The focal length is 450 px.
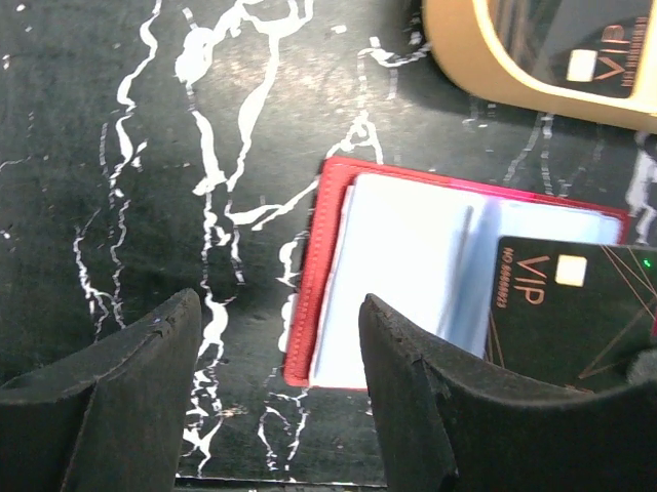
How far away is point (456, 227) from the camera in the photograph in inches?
7.95

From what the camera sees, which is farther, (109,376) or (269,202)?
(269,202)

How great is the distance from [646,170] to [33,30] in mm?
276

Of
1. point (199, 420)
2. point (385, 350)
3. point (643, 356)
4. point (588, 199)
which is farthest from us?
point (588, 199)

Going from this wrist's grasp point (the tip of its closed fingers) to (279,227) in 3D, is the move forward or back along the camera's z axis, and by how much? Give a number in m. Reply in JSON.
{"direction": "forward", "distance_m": 0.039}

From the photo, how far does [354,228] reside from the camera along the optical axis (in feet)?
0.633

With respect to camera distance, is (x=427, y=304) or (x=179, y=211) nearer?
(x=179, y=211)

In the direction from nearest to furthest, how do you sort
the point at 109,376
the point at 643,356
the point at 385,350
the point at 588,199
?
the point at 109,376 → the point at 385,350 → the point at 643,356 → the point at 588,199

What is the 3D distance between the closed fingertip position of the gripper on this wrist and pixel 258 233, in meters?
0.046

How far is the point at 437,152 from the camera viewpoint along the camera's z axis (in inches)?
7.86

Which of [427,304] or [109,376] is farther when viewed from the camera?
[427,304]

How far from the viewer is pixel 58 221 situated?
0.531 ft

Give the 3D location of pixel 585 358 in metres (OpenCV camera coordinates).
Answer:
(0.096, 0.042, 0.175)

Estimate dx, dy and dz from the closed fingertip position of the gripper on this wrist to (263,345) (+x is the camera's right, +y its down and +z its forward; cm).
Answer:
(-1.2, 2.6, 4.9)

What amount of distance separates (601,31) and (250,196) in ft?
0.480

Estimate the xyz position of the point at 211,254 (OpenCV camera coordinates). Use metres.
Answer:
(-0.049, 0.004, 0.182)

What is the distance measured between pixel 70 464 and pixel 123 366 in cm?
2.5

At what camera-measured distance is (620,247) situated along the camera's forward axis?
0.167 metres

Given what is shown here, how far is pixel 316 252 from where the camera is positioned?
0.192 metres

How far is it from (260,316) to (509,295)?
0.102 meters

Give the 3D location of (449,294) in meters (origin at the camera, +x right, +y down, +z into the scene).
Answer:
(0.054, 0.022, 0.208)

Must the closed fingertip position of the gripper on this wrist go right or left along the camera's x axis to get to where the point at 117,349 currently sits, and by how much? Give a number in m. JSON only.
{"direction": "left", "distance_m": 0.028}

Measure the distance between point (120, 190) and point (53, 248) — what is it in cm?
3.5

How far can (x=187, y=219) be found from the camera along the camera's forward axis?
17.6 centimetres

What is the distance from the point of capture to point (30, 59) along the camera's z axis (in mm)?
148

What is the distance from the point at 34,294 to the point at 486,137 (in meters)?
0.202

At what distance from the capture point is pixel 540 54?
171 mm
